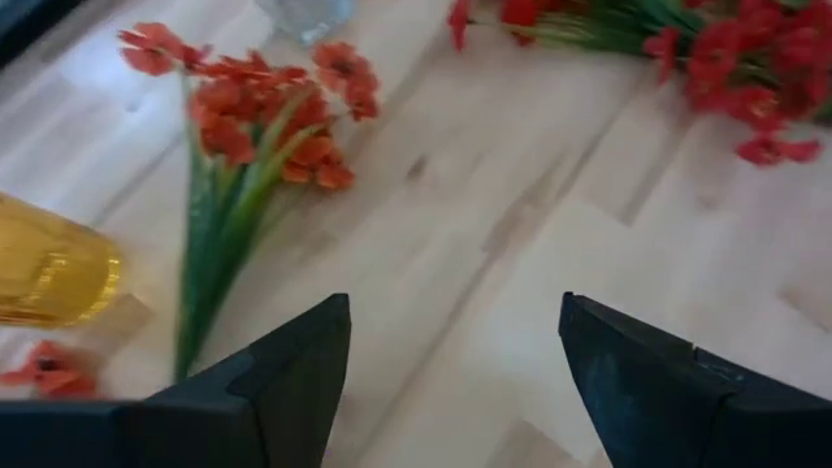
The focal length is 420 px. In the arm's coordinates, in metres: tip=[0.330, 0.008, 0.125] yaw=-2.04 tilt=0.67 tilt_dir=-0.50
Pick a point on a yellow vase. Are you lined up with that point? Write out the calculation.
Yellow vase: pixel (59, 258)
Going straight down, the gripper lands at: (431, 348)
Offset right in the picture ≈ -0.196 m
Offset up in the picture ≈ 0.042 m
Picture right, in the arm's axes = (cos(yaw), sin(yaw)) = (cos(-2.04), sin(-2.04)) = (-0.452, -0.892)
Picture up, in the arm's axes = (-sin(yaw), cos(yaw)) = (0.892, -0.452)
Move = offset right × picture right + offset up × picture up = -0.196 × (-0.452, -0.892) + 0.042 × (0.892, -0.452) = (0.126, 0.156) m
Target = tip + move = (0.330, 0.008) + (0.126, 0.156) = (0.456, 0.164) m
Distance to move = √(0.126² + 0.156²) = 0.201 m
Lined up (within 0.02 m)? 0.201 ≥ 0.02, so no
